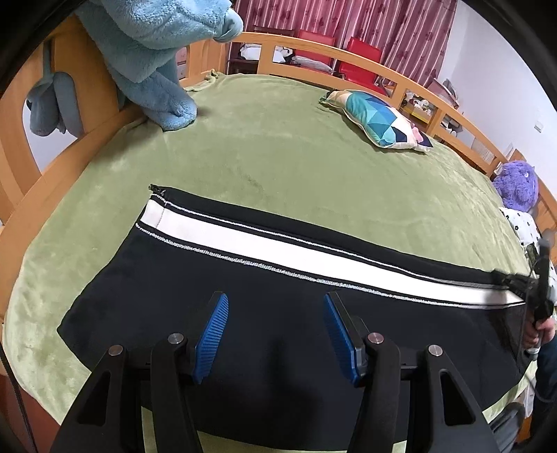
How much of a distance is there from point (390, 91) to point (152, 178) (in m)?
2.002

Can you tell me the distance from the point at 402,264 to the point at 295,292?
153mm

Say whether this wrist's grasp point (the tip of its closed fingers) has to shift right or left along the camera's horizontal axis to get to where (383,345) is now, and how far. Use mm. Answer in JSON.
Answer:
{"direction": "right", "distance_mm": 43}

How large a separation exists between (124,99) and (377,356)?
609 millimetres

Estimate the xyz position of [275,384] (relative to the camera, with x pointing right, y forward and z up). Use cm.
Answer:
(0.1, 15.1, -11.8)

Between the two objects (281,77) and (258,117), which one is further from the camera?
(281,77)

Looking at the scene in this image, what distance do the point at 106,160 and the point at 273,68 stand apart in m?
0.845

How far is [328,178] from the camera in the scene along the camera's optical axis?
1.204ft

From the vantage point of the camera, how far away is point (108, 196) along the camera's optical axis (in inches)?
9.86

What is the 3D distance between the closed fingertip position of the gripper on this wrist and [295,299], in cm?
7.7

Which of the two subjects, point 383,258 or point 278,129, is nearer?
point 383,258

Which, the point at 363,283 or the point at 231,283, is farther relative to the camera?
the point at 363,283

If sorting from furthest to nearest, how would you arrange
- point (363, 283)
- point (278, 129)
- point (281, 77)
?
point (281, 77), point (278, 129), point (363, 283)

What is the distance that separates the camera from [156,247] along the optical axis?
0.199 metres

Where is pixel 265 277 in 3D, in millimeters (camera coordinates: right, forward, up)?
(-9, 209, -34)

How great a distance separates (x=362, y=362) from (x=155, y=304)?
177mm

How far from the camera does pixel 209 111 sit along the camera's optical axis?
481mm

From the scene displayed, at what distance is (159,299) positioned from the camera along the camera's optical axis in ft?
0.571

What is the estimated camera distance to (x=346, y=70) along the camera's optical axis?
1.453 meters

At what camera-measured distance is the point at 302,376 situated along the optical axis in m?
0.159

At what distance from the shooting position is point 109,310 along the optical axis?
0.499ft

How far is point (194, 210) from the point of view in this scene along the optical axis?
22.9 cm

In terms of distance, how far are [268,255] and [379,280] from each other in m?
0.134

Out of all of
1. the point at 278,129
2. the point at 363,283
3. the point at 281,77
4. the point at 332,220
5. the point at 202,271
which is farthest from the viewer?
the point at 281,77

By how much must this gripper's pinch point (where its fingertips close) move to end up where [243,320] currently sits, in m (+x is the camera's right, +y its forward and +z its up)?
(-0.028, 0.051, -0.035)

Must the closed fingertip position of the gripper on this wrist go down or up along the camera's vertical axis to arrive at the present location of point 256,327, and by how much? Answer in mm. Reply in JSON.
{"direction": "down", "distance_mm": 41}

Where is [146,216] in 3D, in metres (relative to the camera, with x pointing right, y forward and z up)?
(-0.144, 0.207, 0.029)
